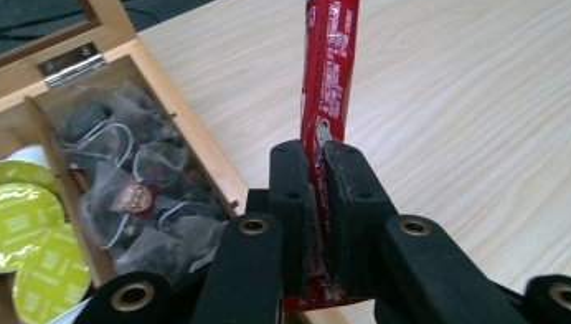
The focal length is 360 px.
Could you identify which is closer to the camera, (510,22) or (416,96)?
(416,96)

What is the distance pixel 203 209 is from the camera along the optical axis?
19.9 cm

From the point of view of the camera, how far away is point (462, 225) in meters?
0.241

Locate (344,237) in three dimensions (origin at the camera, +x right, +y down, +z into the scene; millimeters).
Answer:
(13, 17, 81)

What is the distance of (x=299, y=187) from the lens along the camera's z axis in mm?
85

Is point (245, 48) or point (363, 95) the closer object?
point (363, 95)

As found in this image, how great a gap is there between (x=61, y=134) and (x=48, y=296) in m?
0.095

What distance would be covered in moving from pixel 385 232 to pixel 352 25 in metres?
0.065

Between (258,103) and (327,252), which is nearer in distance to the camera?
(327,252)

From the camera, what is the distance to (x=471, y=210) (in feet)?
0.809

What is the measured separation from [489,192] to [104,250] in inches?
9.70

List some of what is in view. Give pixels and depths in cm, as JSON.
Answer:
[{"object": "sachet", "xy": [330, 71], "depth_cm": 10.8}, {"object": "lime-green capsules", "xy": [2, 223], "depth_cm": 20.5}]

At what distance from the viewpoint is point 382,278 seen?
7.7 centimetres

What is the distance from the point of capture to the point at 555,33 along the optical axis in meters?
0.337

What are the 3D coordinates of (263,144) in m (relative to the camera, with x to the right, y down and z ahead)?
(-0.018, -0.014, 0.284)

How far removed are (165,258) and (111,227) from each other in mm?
33

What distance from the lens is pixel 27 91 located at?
225 millimetres

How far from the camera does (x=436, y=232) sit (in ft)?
0.236
